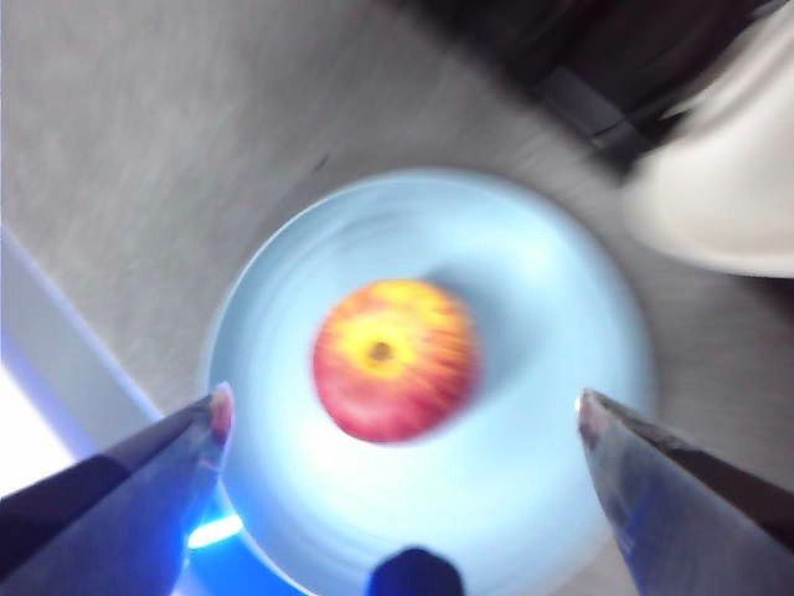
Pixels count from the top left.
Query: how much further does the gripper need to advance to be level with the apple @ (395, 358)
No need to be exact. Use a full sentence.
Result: Along the tool axis, the apple @ (395, 358) sits beyond the tool tip by 3 inches.
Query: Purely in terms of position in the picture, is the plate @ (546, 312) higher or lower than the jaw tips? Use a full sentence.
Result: In the picture, the plate @ (546, 312) appears higher than the jaw tips.
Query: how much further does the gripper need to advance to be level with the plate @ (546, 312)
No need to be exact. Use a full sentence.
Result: Along the tool axis, the plate @ (546, 312) sits beyond the tool tip by 5 inches.
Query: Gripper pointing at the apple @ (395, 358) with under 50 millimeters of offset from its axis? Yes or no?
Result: Yes.
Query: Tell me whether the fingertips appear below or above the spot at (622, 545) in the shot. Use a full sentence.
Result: In the shot, the fingertips are above the spot at (622, 545).
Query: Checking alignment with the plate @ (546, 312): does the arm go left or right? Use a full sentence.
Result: To grasp the plate @ (546, 312), the jaws have to slide right.
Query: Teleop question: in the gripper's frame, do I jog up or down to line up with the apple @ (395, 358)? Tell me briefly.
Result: Go down.
